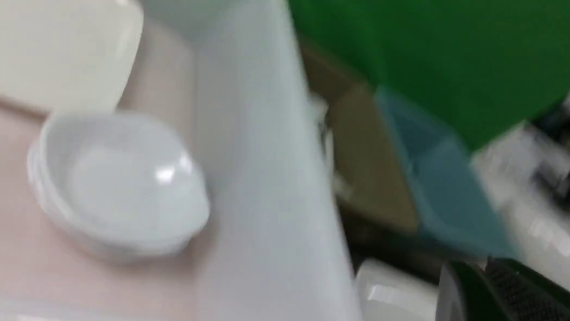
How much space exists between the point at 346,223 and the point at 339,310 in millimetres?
292

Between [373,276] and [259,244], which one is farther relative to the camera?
[373,276]

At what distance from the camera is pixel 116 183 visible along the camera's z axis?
14.65 inches

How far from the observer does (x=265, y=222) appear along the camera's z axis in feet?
1.17

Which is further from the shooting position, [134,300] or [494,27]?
[494,27]

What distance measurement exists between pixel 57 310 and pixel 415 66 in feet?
2.29

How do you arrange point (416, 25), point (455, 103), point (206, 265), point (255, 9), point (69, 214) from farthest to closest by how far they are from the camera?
point (455, 103) → point (416, 25) → point (255, 9) → point (206, 265) → point (69, 214)

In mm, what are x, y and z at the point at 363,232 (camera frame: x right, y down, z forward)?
(94, 86, 582)

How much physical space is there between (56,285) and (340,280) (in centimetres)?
18.5

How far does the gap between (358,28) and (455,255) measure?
350 millimetres

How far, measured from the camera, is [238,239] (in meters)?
0.37

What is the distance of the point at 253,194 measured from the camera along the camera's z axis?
38.2 cm

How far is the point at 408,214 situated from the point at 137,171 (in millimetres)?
304

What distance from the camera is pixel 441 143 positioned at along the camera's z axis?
851 mm

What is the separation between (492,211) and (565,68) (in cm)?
29.1

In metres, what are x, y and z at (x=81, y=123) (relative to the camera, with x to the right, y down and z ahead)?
(-0.150, -0.028, 0.368)

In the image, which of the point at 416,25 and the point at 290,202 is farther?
the point at 416,25

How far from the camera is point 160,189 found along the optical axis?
39.0 centimetres

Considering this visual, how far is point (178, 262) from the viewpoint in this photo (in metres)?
0.39

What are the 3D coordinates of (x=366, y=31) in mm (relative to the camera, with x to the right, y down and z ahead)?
(120, -189, 721)

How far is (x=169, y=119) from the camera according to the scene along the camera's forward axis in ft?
1.57

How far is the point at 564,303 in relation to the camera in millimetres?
96

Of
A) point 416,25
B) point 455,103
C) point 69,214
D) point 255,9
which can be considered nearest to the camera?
point 69,214
